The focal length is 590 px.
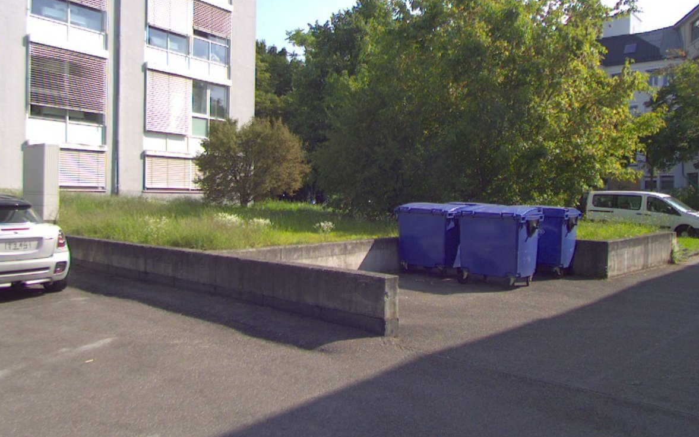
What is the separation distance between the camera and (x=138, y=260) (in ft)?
29.0

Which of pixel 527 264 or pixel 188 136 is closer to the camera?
pixel 527 264

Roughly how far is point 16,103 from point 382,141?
11.1m

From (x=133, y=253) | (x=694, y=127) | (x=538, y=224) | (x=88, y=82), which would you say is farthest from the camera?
(x=694, y=127)

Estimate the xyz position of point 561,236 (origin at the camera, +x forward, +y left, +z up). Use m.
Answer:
(11.24, -3.94, -0.32)

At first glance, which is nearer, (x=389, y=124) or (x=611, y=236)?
(x=611, y=236)

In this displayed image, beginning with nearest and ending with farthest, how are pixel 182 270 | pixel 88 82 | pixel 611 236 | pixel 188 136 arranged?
1. pixel 182 270
2. pixel 611 236
3. pixel 88 82
4. pixel 188 136

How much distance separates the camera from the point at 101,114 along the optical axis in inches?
778

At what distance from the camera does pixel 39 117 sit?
1787 centimetres

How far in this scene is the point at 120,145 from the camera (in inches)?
801

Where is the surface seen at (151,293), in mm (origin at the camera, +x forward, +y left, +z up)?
(7695, 2622, -944)

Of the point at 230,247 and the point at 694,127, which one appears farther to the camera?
the point at 694,127

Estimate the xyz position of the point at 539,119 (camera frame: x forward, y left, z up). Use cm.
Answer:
(1456, -461, 233)

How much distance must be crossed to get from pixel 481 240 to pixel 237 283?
15.2ft

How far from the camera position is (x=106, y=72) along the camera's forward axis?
19.7m

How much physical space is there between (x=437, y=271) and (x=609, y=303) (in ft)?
11.1

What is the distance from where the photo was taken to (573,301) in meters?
8.85

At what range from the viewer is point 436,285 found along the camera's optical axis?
9.79 m

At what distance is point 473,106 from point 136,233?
957 cm

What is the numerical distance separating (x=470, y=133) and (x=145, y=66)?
1272cm

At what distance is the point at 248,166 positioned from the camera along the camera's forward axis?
19.2 meters

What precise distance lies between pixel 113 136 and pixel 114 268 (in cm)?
1213

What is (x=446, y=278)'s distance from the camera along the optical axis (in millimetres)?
10695
